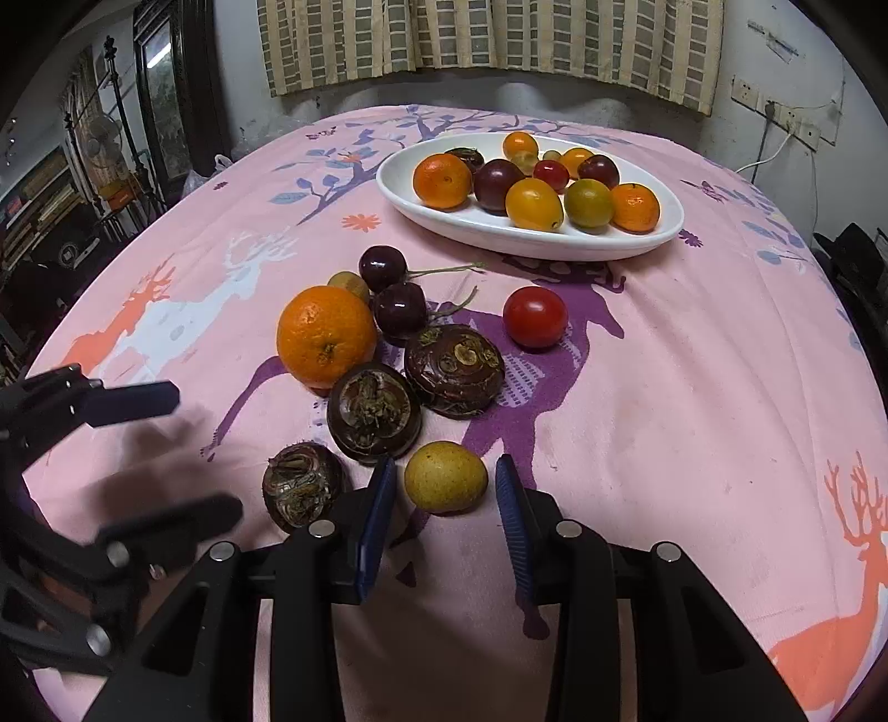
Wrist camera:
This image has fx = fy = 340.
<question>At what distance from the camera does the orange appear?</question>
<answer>12.7 cm.</answer>
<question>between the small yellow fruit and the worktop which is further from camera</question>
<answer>The worktop.</answer>
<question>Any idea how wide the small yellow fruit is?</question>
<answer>2.9 cm.</answer>
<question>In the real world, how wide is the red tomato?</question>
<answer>3.2 cm.</answer>
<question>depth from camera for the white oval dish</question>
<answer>17.0 cm.</answer>
